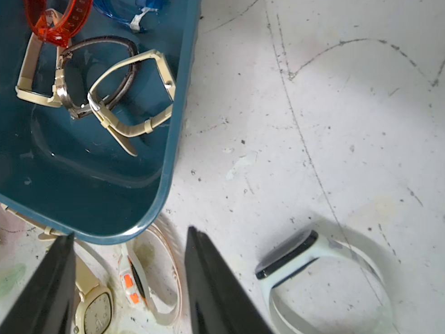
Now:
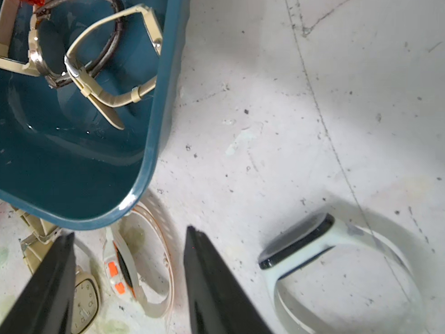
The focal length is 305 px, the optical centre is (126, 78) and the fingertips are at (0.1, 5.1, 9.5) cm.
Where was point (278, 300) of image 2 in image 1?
[273, 307]
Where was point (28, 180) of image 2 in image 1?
[54, 200]
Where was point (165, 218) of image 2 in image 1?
[173, 235]
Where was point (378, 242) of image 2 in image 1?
[355, 254]
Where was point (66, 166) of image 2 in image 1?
[85, 188]
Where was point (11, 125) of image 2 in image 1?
[34, 151]
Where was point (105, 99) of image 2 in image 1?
[122, 129]
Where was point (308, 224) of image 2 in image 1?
[296, 239]
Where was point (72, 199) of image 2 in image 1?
[92, 217]
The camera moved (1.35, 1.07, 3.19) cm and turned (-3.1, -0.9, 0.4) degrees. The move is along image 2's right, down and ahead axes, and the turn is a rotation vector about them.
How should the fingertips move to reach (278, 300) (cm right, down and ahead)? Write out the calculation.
In image 1: (273, 307)
Lens distortion: small, but non-square pixels can throw off triangulation
Depth ≈ 16.8 cm
Right of the camera ≈ 8.4 cm
Down from the camera ≈ 11.5 cm
Offset = (right, down, depth) - fingertips = (8.4, 11.5, 16.8) - (0.1, 5.1, 9.5) = (8.3, 6.4, 7.3) cm
If I closed now, would that point be between the fingertips? no
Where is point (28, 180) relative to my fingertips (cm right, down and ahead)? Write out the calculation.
In image 1: (54, 200)
Lens distortion: small
Corrected for the turn = (54, 200) rotated by (3.1, 0.9, -0.4) degrees = (61, 181)
Disparity in x = 61 - 28 = 33 px
Pixels from centre = 61 - 126 = -65 px
Depth = (focal length · move right - pixels from centre · move ahead) / disparity = (305 · 1.35 - (-65) · 3.19) / 33 = (411.75 - (-207.35)) / 33 = 619.1 / 33 = 18.8 cm
Right of the camera ≈ -6.0 cm
Down from the camera ≈ 5.9 cm
Offset = (right, down, depth) - fingertips = (-6.0, 5.9, 18.8) - (0.1, 5.1, 9.5) = (-6.1, 0.8, 9.3) cm
If I closed now, would that point be between the fingertips? no
